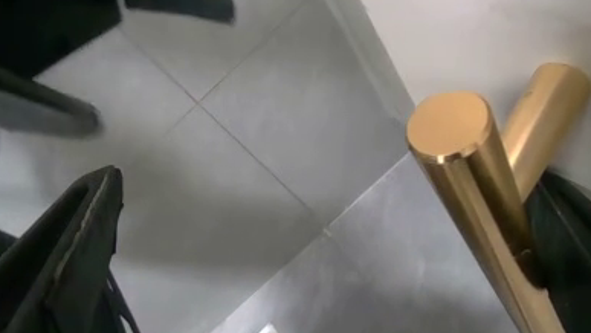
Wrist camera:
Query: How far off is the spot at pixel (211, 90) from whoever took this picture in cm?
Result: around 66.2 cm
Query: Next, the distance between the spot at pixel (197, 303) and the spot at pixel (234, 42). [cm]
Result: around 50.9 cm
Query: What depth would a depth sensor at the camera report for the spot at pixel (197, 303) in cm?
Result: around 91.4 cm
